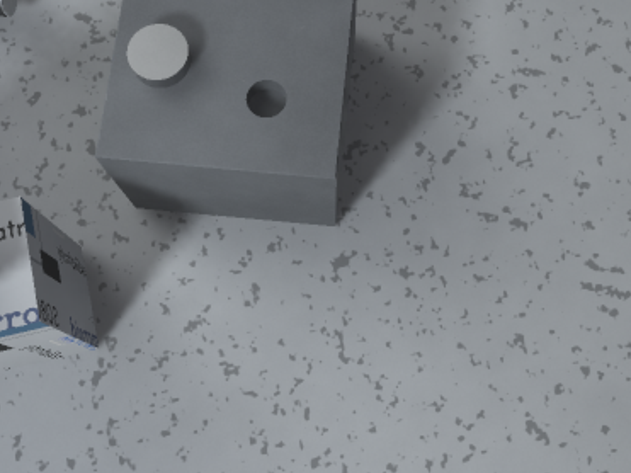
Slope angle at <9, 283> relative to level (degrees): 0
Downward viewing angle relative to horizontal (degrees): 76
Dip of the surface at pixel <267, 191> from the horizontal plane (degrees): 90
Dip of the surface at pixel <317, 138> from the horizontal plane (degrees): 0
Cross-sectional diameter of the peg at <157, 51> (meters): 0.02
